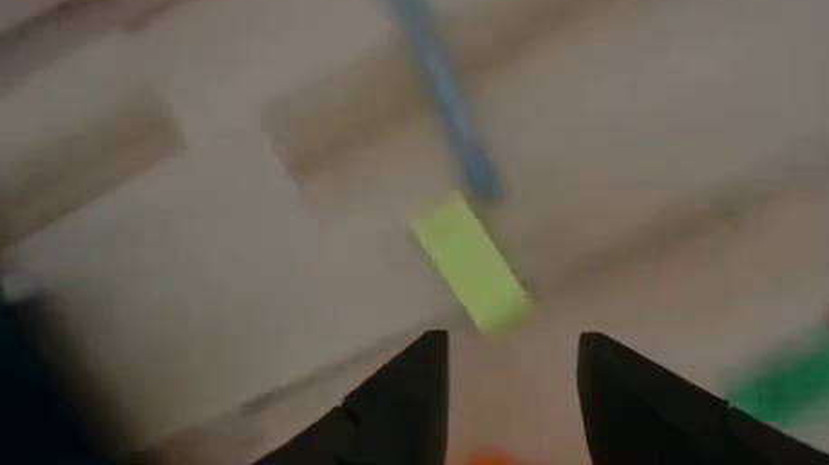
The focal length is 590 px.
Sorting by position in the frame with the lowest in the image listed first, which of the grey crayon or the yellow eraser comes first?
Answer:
the yellow eraser
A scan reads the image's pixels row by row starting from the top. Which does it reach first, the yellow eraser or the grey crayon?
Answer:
the grey crayon
